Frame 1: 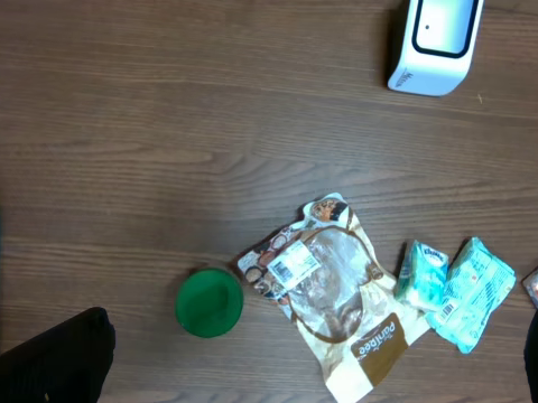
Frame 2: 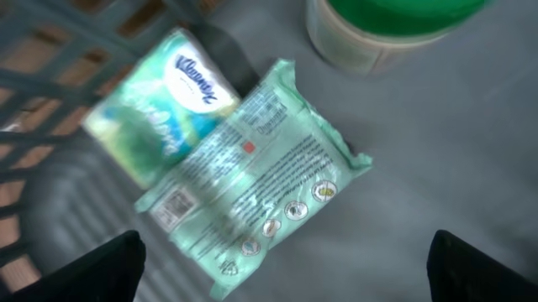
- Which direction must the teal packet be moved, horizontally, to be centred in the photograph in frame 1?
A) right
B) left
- B) left
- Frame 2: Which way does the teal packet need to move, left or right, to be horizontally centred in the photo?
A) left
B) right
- B) right
